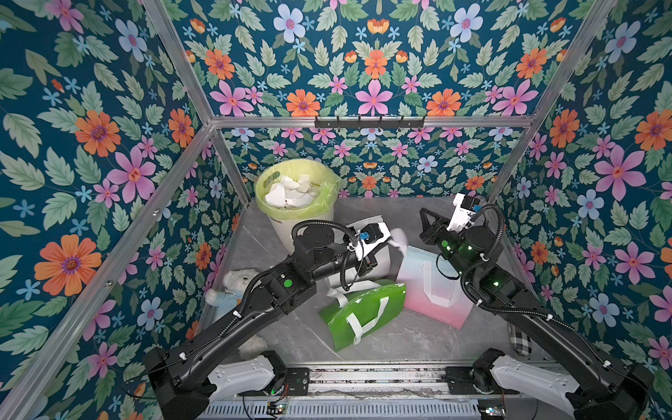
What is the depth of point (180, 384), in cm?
38.1
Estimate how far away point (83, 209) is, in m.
0.536
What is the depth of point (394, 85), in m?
0.865
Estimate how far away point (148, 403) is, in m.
0.695
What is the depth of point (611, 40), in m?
0.686
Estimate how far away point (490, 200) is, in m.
1.247
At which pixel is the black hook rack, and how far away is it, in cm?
(357, 124), 93.8 cm
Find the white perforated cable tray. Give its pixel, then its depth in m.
(440, 409), 0.713 m
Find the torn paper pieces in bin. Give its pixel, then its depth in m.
(301, 193), 0.907 m
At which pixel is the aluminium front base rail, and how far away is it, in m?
(338, 384), 0.764 m
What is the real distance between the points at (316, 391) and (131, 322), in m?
0.523
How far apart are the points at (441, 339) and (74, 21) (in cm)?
120.1
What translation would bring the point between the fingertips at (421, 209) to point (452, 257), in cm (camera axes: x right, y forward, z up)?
4.2, -10.9, -11.3
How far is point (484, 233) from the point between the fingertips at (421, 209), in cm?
20.1
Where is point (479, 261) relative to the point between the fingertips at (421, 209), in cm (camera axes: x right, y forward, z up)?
6.1, -19.3, -10.9
